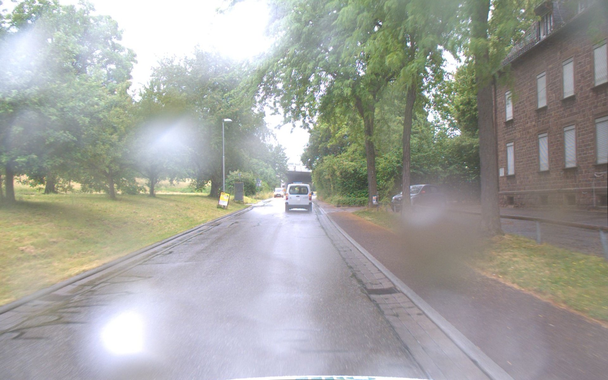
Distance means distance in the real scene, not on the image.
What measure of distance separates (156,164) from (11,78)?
16643mm

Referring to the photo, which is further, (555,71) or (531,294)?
(555,71)

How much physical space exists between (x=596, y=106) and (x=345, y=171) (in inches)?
868

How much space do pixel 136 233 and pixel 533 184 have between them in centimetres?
2213

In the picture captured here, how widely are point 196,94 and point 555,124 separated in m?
27.5

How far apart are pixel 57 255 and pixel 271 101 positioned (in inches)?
948

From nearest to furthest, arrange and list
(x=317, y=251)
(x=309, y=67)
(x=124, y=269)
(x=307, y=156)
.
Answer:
(x=124, y=269) < (x=317, y=251) < (x=309, y=67) < (x=307, y=156)

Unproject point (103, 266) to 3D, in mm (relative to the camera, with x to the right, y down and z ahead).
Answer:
(-4170, 1543, 10372)

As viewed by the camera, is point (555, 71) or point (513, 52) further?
point (555, 71)

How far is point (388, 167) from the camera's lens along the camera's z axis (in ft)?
131

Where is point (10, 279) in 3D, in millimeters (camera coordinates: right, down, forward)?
(-5040, 1489, 8626)

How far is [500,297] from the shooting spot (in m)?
6.71

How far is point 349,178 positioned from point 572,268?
34763 mm

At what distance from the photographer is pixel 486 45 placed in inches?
307

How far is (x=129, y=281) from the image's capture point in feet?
27.8

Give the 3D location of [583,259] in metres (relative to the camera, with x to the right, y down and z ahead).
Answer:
(4.44, 1.11, 8.26)

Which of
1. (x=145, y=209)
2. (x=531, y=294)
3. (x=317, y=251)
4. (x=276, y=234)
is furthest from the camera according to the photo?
(x=145, y=209)

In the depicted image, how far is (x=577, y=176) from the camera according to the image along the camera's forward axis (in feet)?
79.9

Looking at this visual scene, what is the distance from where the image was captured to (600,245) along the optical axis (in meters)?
10.6

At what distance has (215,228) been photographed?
766 inches

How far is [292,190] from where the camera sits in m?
33.4

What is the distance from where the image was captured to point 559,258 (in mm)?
8717

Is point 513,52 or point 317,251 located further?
point 317,251
